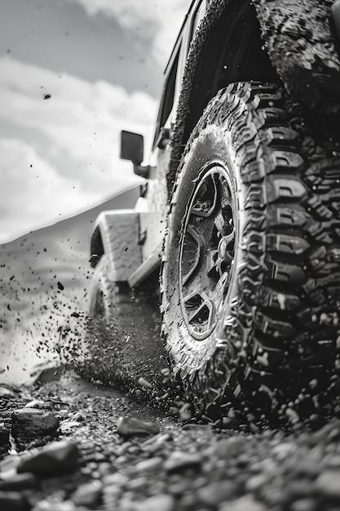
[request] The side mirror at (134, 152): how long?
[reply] Approx. 0.25 metres.
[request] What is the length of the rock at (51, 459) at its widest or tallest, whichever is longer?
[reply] Approx. 0.15 metres.
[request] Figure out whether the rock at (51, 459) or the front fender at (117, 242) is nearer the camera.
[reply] The rock.
